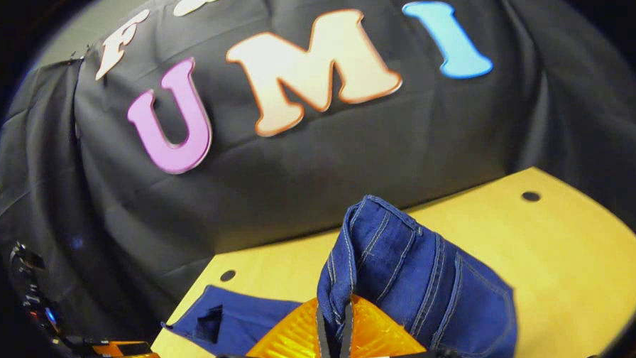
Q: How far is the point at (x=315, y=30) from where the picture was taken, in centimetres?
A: about 33.1 centimetres
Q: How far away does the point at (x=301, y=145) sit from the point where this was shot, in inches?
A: about 16.3 inches
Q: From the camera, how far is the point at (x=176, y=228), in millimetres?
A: about 519 millimetres
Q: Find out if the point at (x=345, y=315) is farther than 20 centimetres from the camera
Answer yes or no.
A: no
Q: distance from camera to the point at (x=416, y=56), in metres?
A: about 0.340 metres
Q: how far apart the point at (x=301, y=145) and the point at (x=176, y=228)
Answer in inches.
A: about 16.8 inches
